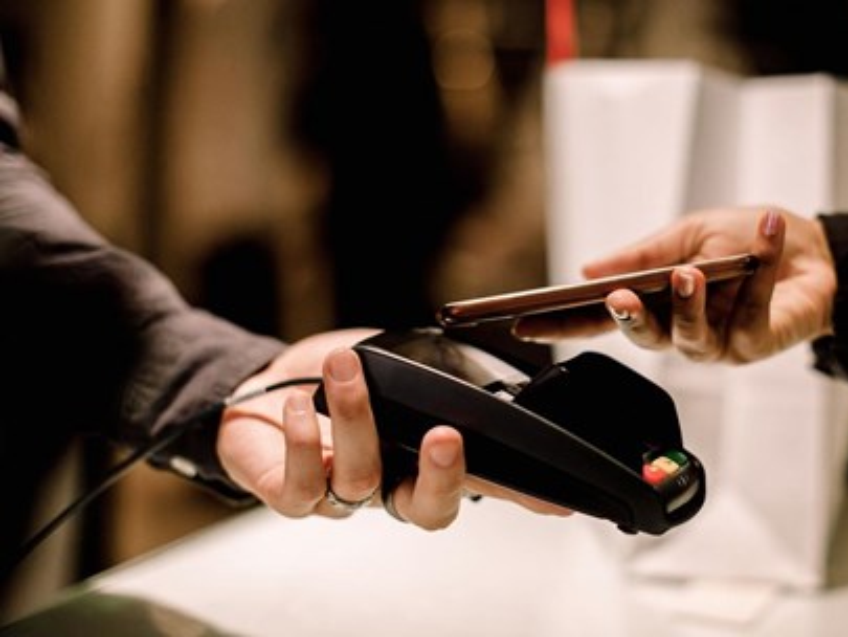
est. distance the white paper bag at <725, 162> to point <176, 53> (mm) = 520
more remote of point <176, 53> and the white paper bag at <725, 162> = point <176, 53>
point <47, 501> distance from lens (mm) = 893
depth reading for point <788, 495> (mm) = 806
